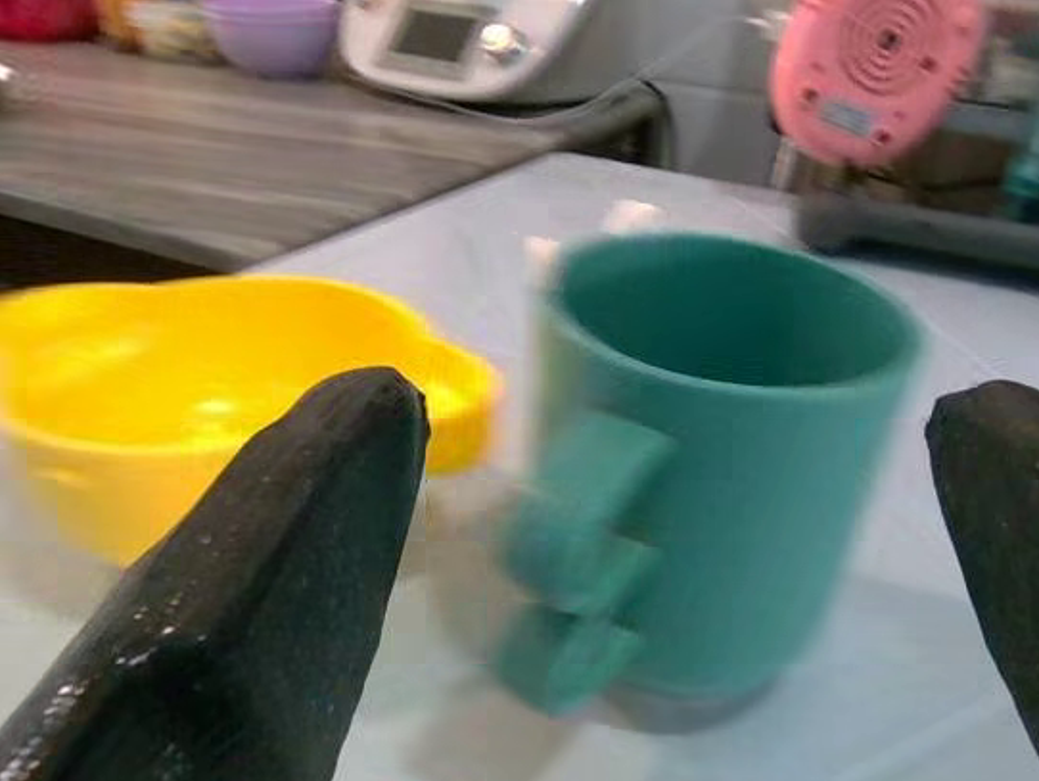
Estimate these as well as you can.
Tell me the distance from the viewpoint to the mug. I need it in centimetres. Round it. Approx. 15 cm.
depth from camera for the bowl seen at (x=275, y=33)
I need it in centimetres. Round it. Approx. 84 cm.
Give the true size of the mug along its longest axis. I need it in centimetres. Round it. Approx. 11 cm.
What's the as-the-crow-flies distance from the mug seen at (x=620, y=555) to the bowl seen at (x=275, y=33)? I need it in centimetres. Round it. Approx. 88 cm.
